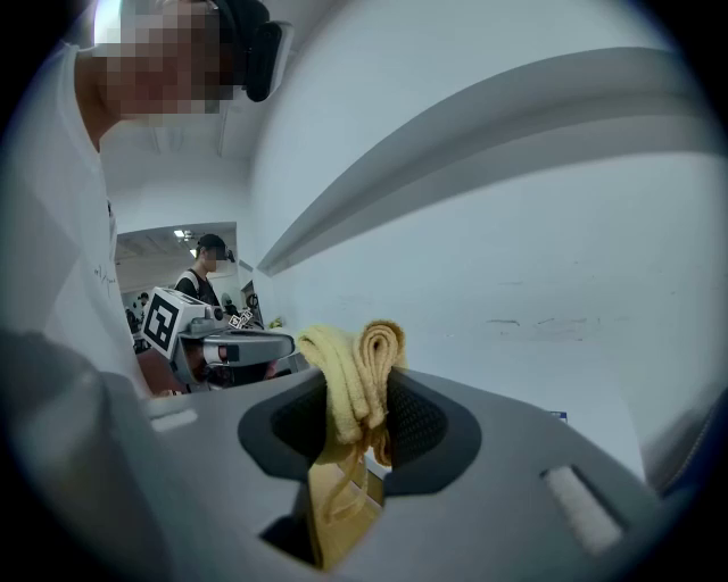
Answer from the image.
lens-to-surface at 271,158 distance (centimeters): 115.4
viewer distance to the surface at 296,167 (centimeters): 78.1
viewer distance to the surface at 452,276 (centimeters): 45.0
